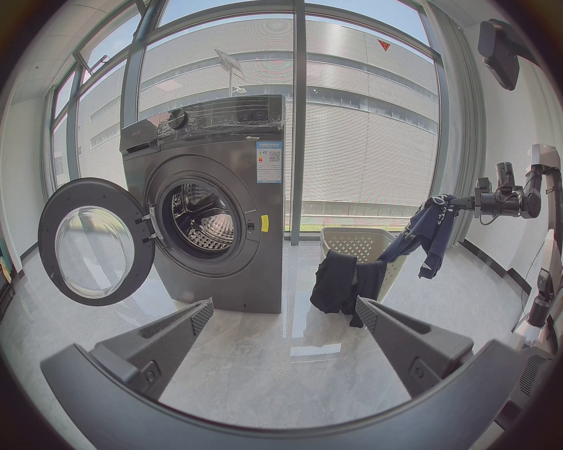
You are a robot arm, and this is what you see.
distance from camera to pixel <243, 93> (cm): 88.6
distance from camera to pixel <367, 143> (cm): 103.7
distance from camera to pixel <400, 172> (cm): 112.6
